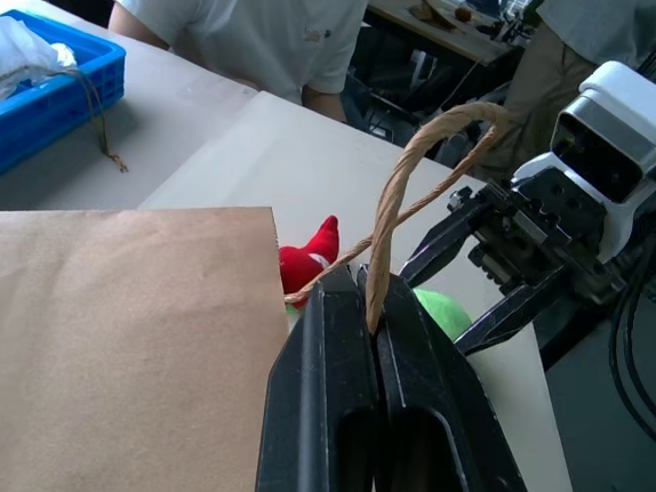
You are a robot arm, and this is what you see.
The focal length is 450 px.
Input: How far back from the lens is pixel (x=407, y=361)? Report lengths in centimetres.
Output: About 6 cm
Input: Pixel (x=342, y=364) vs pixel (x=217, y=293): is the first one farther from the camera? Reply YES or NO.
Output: NO
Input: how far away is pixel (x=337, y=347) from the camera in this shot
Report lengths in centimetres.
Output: About 6 cm
